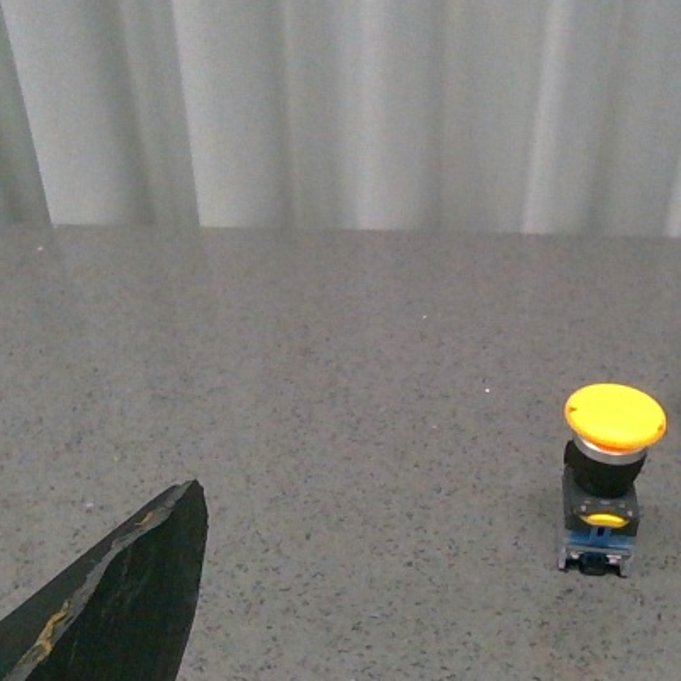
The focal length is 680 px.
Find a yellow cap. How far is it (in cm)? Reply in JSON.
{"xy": [613, 416], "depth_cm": 26.3}
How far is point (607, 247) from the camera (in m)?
0.639
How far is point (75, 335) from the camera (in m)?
0.473
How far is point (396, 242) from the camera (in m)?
0.642
